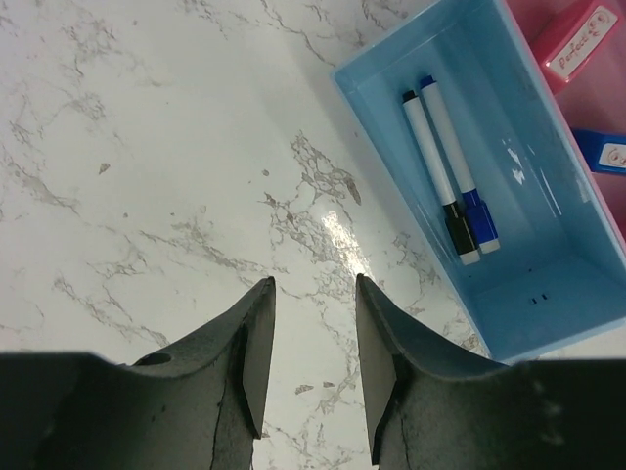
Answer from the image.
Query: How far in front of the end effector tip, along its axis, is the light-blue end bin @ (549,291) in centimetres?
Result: About 3.1 cm
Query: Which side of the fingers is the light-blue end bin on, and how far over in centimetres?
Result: 13.1 cm to the right
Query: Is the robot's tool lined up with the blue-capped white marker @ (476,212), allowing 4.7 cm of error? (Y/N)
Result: N
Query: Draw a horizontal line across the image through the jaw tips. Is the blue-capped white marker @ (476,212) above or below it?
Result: Above
